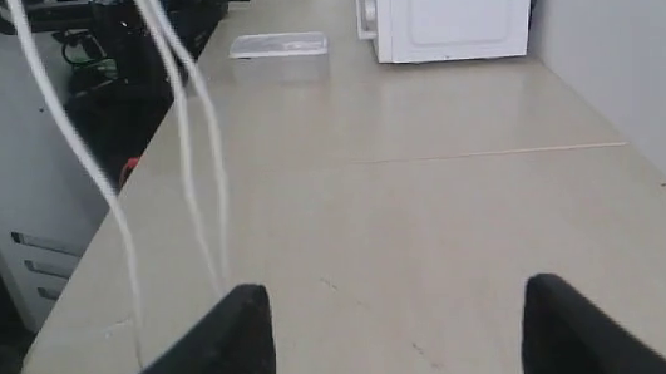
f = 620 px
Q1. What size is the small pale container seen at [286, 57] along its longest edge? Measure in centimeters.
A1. 18.1

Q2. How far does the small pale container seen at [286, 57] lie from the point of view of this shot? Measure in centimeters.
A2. 117.4

